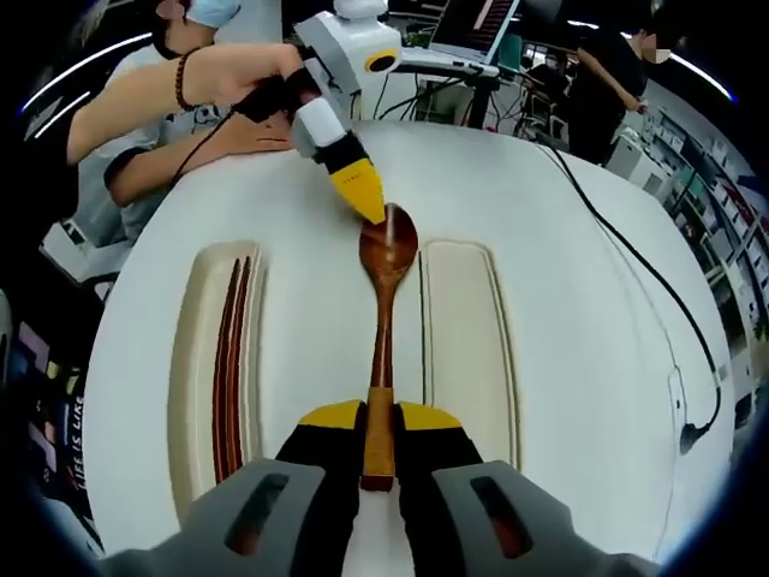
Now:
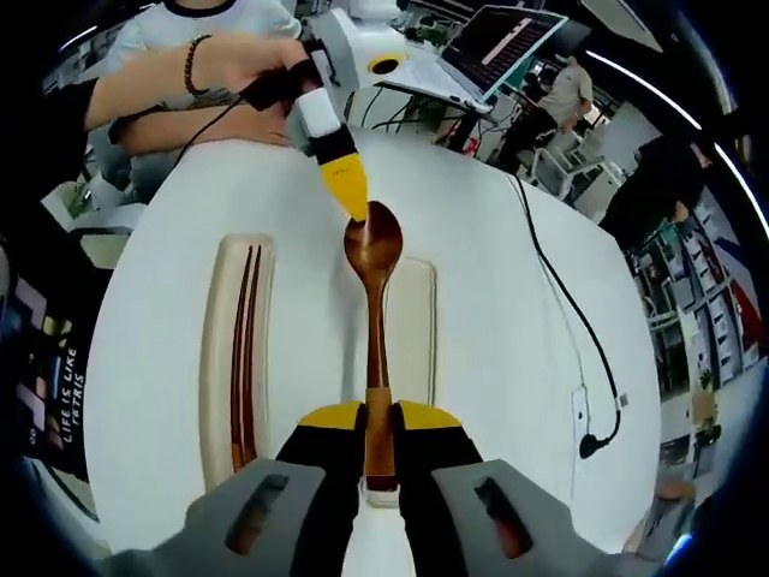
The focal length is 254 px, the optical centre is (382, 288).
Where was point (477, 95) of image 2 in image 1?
[480, 58]
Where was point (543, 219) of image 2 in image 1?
[590, 184]
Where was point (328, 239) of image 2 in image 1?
[339, 234]
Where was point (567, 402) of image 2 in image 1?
[663, 389]
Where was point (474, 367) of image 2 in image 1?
[565, 376]
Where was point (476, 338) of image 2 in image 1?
[561, 334]
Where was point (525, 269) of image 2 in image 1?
[591, 239]
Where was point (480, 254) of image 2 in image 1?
[537, 227]
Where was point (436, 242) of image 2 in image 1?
[482, 218]
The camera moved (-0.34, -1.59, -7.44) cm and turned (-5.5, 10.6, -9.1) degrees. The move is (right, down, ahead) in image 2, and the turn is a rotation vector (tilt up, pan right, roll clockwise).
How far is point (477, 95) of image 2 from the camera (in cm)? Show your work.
Match in image 1: (480, 58)
Lens distortion: too large to triangulate
Depth by eye: about 29.7 cm
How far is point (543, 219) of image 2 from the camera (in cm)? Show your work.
Match in image 1: (590, 184)
Lens distortion: too large to triangulate
Depth by eye: about 41.2 cm
